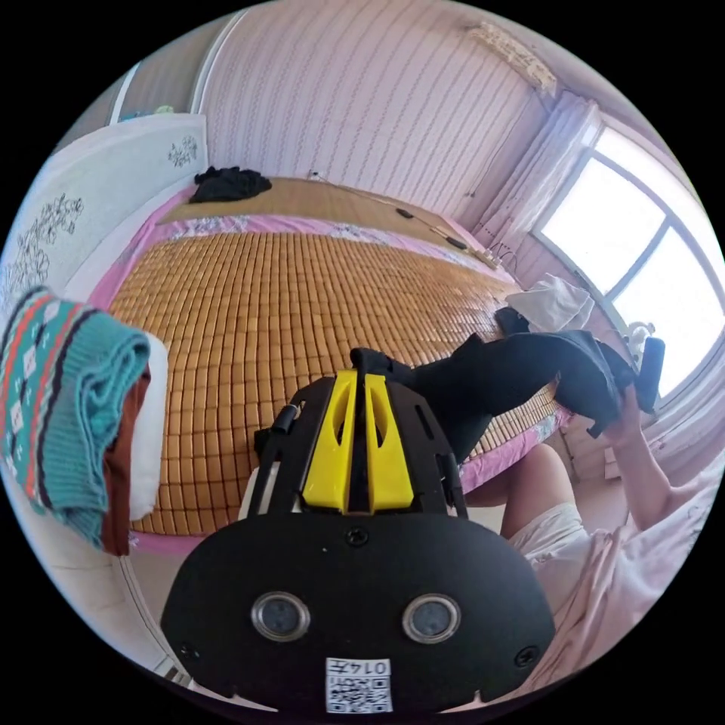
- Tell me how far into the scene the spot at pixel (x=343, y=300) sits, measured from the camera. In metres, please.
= 0.672
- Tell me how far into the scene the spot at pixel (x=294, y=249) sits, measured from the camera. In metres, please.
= 0.755
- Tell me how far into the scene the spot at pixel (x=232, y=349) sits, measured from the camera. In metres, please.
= 0.461
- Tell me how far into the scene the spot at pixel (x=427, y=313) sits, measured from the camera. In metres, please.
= 0.793
